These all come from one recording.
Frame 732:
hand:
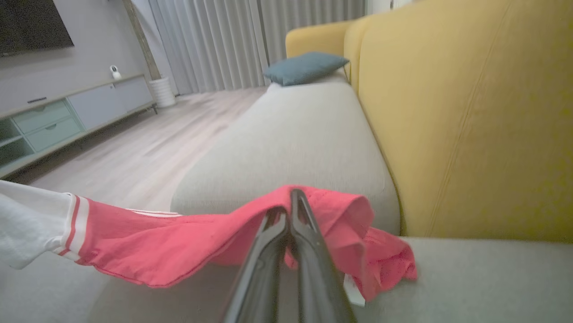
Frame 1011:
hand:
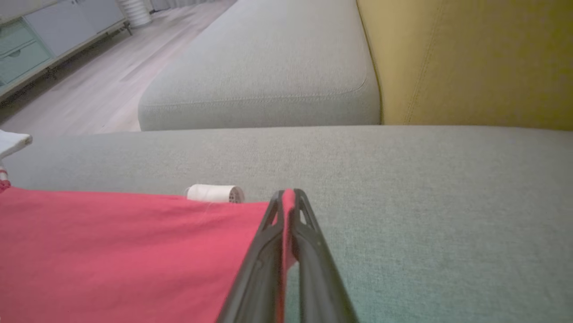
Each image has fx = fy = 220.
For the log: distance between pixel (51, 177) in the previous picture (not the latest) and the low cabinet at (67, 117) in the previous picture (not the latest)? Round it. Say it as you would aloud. Fifty-five centimetres.
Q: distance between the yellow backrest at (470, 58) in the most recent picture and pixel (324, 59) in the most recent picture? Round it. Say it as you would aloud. Twenty-seven centimetres.
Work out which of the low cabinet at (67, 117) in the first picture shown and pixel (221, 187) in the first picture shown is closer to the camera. Pixel (221, 187) in the first picture shown.
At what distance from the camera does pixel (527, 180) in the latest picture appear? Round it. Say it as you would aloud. Twenty centimetres.
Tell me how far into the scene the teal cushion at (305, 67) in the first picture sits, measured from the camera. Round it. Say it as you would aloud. One hundred forty-three centimetres.
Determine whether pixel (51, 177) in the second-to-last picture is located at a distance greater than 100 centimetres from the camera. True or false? True.
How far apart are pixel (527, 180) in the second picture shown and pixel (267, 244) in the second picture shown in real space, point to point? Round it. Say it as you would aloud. Twenty-six centimetres.
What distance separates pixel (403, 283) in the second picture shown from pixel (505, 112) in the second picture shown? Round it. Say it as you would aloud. Thirty-four centimetres.
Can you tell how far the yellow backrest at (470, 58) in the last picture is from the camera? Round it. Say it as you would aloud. Twenty-eight centimetres.
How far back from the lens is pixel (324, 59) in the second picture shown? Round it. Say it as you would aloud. Forty-seven centimetres.
